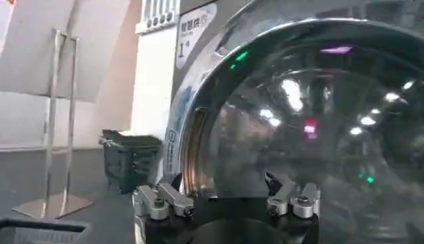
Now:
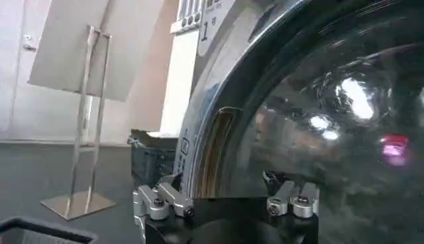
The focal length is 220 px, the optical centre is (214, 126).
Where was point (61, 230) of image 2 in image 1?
[53, 224]
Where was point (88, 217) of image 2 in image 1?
[68, 217]
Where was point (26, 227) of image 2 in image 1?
[15, 225]
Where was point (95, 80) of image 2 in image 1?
[63, 83]
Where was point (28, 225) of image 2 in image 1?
[17, 223]
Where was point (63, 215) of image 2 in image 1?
[40, 218]
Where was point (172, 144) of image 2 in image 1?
[145, 142]
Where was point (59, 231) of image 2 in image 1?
[50, 225]
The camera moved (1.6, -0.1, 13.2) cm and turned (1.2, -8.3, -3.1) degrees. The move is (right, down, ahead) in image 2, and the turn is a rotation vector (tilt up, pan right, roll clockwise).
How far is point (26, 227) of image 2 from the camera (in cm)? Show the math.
In image 1: (15, 225)
Lens distortion: small
With the camera's turn undone = (15, 225) rotated by (-1.2, 8.3, 3.1) degrees = (61, 210)
Disparity in x = 61 − 26 = 35 px
Pixels from centre = 61 − 214 = -153 px
Depth = (focal length × move right − pixels from centre × move ahead) / disparity = (220 × 1.6 − (-153) × 13.2) / 35 = (352 − (-2019.6)) / 35 = 2371.6 / 35 = 67.8 cm
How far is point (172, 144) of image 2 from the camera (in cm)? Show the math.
In image 1: (145, 142)
Lens distortion: small
With the camera's turn undone = (145, 142) rotated by (-1.2, 8.3, 3.1) degrees = (178, 143)
Disparity in x = 178 − 172 = 6 px, too small to triangulate
Estimated depth ≈ 144.2 cm
